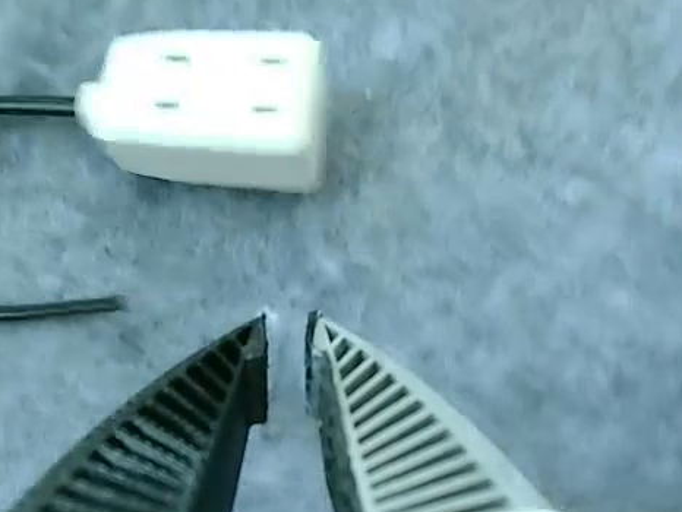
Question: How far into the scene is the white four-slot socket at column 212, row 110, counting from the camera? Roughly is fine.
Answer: 14 centimeters.

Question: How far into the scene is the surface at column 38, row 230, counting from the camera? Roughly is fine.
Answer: 17 centimeters.

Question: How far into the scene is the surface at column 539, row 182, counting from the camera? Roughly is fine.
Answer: 15 centimeters.

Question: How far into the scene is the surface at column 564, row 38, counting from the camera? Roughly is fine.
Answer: 16 centimeters.

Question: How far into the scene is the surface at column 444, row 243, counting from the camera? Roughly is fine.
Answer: 15 centimeters.

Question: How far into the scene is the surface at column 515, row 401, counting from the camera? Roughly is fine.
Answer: 15 centimeters.

